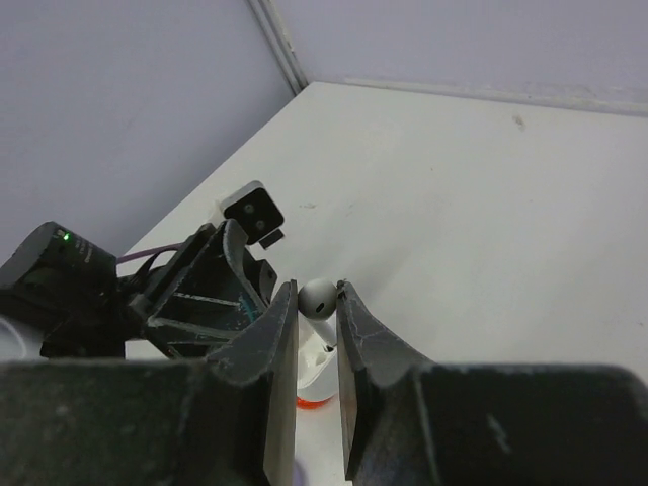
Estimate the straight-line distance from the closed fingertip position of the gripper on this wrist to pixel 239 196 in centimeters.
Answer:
19.4

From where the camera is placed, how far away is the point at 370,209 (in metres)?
0.511

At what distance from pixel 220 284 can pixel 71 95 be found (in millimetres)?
527

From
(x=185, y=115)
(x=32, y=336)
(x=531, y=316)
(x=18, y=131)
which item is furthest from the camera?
(x=185, y=115)

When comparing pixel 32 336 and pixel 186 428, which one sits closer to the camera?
pixel 186 428

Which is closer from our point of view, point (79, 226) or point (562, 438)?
point (562, 438)

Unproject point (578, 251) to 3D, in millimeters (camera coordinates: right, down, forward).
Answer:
(237, 7, 365)

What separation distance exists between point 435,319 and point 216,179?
49.1 centimetres

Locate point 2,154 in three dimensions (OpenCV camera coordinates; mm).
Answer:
(-465, -130, 566)

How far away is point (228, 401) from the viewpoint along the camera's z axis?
43mm

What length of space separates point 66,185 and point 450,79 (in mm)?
624

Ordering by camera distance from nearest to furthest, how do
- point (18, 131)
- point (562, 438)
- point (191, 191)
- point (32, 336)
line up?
point (562, 438)
point (32, 336)
point (18, 131)
point (191, 191)

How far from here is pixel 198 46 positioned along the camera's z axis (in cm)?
68.8

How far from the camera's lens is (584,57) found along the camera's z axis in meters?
0.435

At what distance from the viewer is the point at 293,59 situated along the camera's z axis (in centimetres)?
79.3

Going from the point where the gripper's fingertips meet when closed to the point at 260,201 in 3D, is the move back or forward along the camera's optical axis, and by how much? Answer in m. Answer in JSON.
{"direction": "forward", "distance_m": 0.179}

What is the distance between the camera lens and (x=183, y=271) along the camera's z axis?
25.9 centimetres

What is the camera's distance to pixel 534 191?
1.403ft

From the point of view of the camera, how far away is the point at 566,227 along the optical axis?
386 mm

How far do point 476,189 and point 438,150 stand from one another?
0.315 ft

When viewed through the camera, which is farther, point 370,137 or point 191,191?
point 191,191

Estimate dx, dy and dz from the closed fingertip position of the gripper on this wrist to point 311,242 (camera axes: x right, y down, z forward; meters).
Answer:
(-0.014, -0.019, 0.364)

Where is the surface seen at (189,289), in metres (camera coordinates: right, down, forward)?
(-0.085, 0.028, 0.251)

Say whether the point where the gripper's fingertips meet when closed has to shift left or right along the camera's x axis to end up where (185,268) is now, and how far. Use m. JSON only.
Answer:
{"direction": "left", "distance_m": 0.090}

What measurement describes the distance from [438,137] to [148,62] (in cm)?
48.4

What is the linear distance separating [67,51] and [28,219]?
26.3 centimetres

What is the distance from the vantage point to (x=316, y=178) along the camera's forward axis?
0.599m
